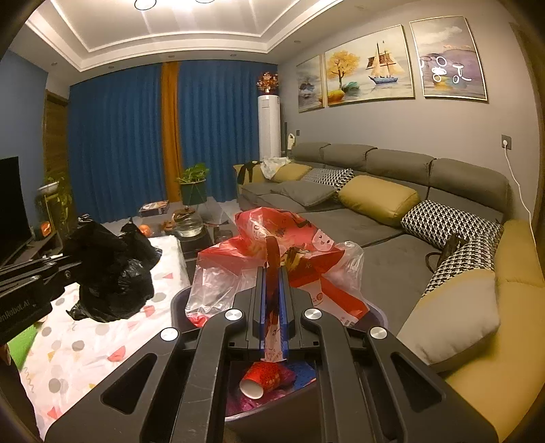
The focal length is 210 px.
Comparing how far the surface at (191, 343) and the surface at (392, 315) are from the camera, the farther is the surface at (392, 315).
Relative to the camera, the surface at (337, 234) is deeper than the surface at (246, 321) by 1.147m.
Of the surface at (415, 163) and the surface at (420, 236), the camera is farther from the surface at (415, 163).
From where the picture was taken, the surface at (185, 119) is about 2.818m away.
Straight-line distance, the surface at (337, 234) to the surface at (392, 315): 0.690m.
